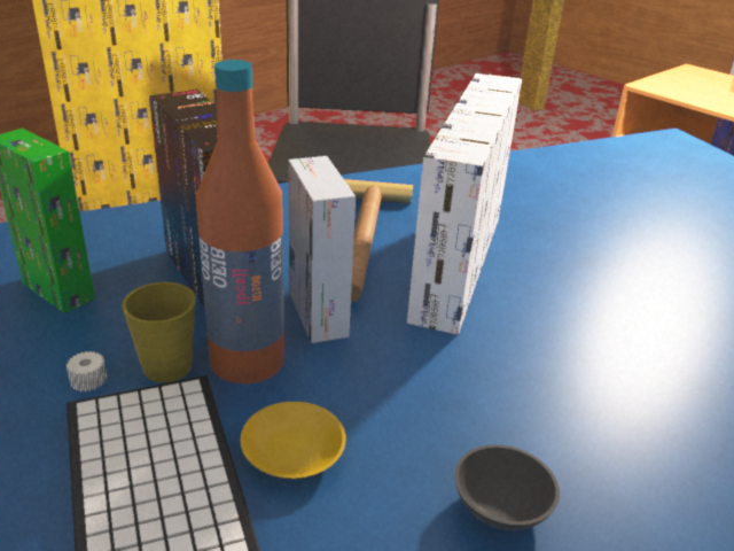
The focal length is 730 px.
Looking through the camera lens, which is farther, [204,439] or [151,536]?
[204,439]

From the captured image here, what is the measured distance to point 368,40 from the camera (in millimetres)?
2065

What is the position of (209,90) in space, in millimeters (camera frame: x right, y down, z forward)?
(-553, -650, 2536)

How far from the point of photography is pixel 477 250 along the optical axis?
0.814 meters

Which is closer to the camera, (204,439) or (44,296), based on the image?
(204,439)

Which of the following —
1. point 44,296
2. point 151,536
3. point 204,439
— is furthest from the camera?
point 44,296

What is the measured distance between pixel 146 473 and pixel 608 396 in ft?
1.437

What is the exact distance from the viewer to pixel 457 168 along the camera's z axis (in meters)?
0.698

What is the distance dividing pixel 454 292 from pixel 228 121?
0.307 metres

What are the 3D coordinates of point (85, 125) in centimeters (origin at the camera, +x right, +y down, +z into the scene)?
(-95.4, -50.7, 242.6)

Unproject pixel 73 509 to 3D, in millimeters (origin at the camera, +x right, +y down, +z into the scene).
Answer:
(-227, 181, 555)

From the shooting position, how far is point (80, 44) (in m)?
2.291

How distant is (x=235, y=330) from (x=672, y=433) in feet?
1.351

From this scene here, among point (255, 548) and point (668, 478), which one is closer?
point (255, 548)

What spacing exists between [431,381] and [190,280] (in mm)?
303

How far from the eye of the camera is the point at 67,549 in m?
0.540

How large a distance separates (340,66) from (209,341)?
155.3 centimetres

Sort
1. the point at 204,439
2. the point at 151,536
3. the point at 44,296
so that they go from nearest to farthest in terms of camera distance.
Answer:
the point at 151,536 → the point at 204,439 → the point at 44,296

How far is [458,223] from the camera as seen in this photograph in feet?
2.386

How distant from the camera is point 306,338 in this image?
0.776 meters

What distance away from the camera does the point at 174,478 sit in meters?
0.583

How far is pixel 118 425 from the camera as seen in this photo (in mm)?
628

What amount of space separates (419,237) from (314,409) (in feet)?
0.681
